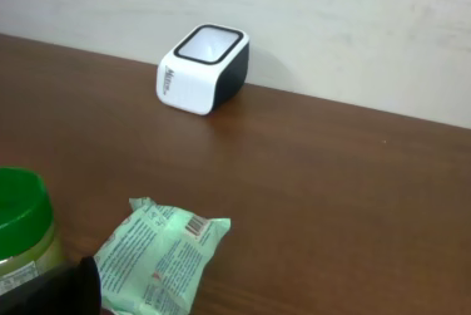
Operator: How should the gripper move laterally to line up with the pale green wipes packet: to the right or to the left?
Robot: Left.
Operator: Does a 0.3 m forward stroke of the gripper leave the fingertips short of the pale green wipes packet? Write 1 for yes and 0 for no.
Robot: 0
